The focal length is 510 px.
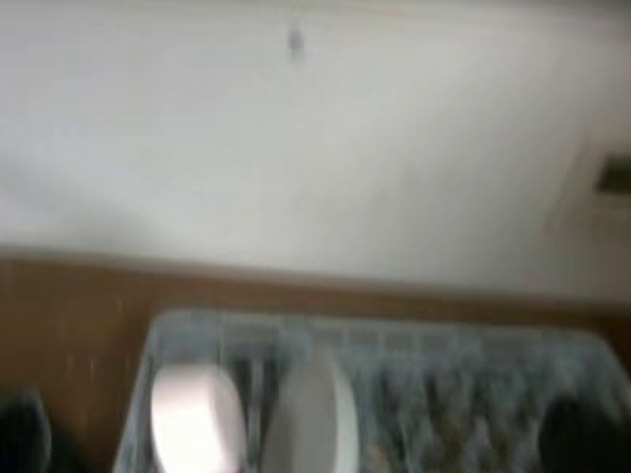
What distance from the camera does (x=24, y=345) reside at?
0.590 m

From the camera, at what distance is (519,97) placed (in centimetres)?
56.7

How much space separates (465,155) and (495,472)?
1.143ft

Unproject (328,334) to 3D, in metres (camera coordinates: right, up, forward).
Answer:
(0.013, -0.107, 0.562)

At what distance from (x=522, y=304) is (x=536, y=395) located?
0.565 feet

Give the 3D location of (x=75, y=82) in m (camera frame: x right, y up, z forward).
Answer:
(-0.272, 0.175, 0.559)

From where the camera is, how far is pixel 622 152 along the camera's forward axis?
0.609 meters

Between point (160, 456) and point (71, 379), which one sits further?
point (71, 379)

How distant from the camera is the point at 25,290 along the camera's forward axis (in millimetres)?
653

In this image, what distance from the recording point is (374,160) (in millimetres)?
623

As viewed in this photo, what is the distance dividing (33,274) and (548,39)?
690 millimetres

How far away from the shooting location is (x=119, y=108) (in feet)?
1.905

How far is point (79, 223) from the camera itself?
69.8 centimetres

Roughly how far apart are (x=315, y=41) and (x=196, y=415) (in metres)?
0.383

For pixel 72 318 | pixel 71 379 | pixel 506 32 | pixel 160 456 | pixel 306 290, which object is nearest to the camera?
pixel 160 456

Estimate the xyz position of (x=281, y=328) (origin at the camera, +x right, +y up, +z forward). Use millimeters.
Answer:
(-38, -100, 554)

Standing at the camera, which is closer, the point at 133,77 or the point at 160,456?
the point at 160,456

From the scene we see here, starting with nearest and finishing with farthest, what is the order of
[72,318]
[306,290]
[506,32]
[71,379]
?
[506,32] → [71,379] → [72,318] → [306,290]

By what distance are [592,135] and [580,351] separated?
24.5 cm

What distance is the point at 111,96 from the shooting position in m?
0.570

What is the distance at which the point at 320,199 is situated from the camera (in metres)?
0.665

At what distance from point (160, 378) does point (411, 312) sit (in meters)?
0.380

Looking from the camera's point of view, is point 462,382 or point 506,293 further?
point 506,293
